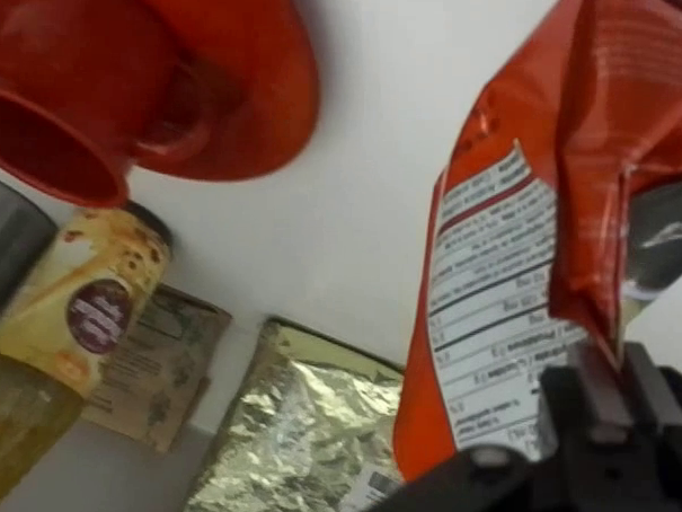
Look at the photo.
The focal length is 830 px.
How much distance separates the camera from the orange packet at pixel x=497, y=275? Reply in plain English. From the lens, the orange packet at pixel x=497, y=275 is about 18.0 centimetres away.
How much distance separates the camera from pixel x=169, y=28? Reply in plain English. From the lens, pixel x=169, y=28 is about 43.1 centimetres away.
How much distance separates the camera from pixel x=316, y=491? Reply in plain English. From the lens, pixel x=316, y=491 is about 65.1 centimetres away.
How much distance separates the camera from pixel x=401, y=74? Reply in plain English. From the lens, pixel x=401, y=74 is about 38.9 centimetres away.
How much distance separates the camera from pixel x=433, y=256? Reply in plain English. From the lens, pixel x=433, y=256 is about 19.8 centimetres away.
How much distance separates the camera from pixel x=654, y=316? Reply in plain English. From the lens, pixel x=654, y=316 is about 46.8 centimetres away.
